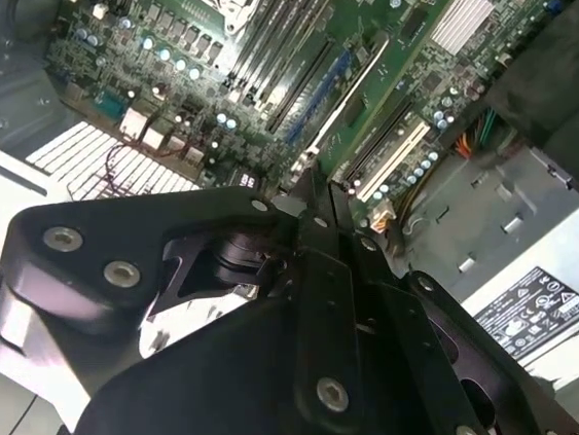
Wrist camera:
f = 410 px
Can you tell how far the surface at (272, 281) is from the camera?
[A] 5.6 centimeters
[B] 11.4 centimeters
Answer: [B]
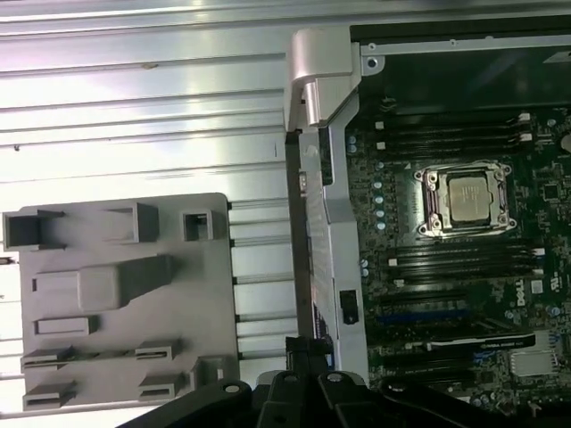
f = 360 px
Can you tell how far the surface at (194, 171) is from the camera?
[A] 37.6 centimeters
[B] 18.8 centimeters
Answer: [A]
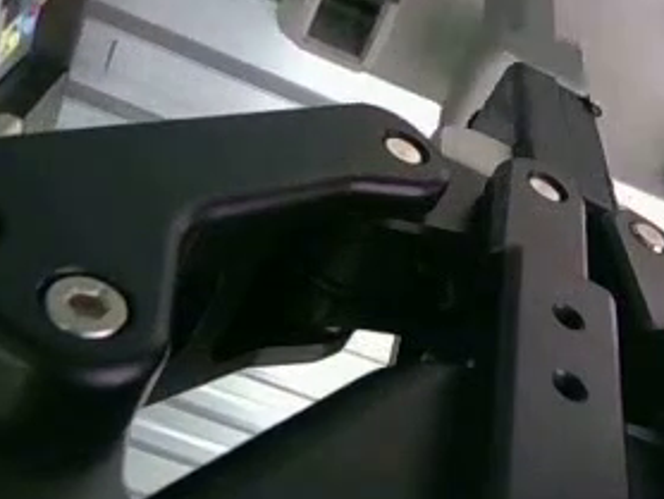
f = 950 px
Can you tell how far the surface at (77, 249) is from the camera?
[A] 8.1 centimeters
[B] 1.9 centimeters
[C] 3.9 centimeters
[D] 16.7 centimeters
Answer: [A]
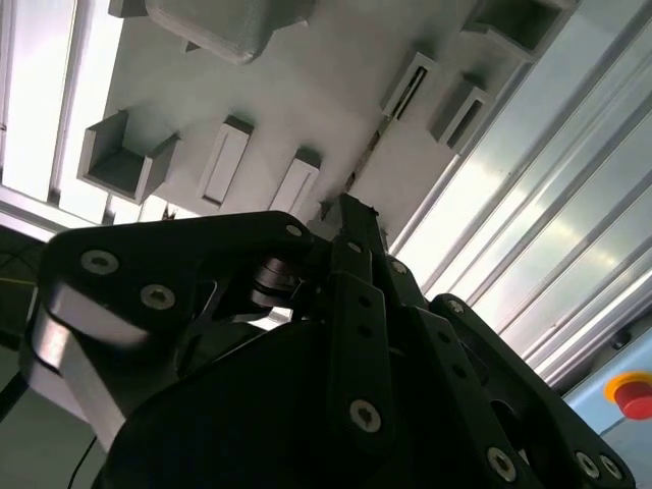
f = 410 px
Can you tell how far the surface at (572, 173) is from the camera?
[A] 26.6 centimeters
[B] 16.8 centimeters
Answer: [A]
